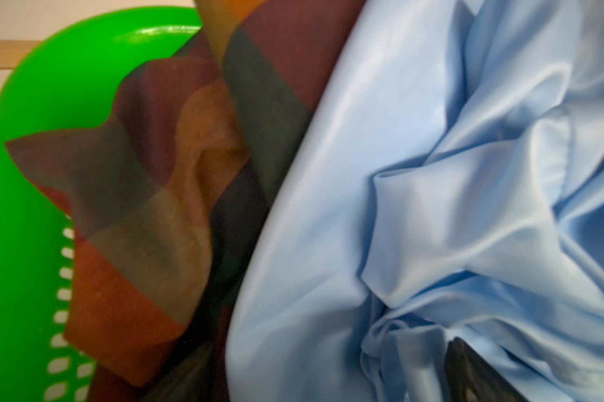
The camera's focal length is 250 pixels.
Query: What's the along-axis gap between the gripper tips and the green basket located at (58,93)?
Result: Approximately 56 mm.
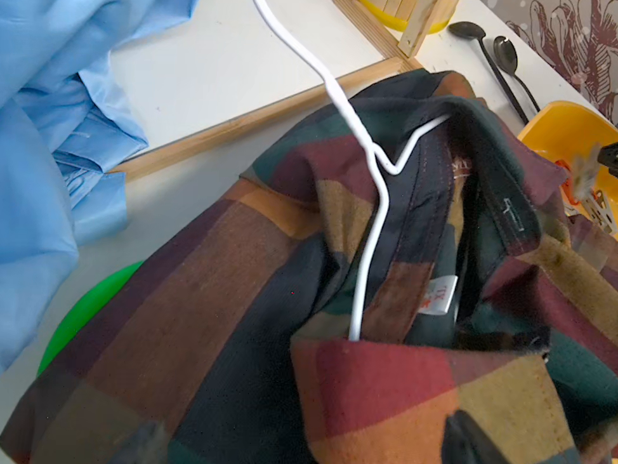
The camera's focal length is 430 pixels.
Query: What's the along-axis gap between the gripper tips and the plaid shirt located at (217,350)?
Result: Approximately 67 mm.
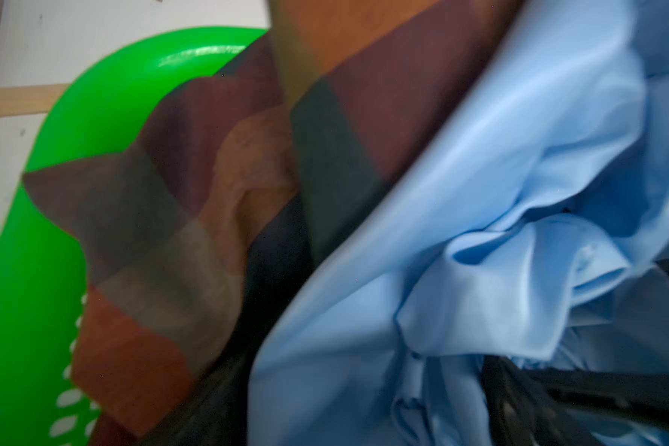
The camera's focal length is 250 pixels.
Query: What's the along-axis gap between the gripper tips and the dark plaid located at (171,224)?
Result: Approximately 16 mm.
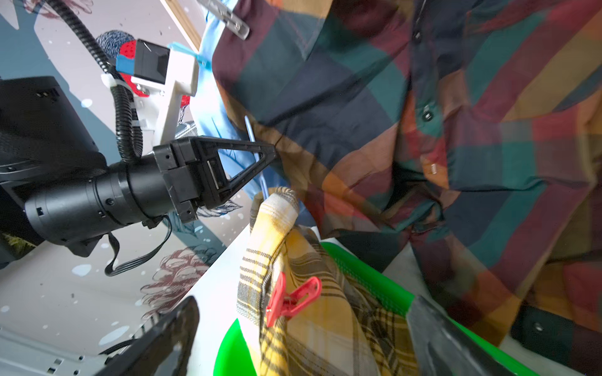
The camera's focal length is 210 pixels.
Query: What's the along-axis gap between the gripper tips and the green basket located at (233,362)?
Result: Approximately 120 mm.
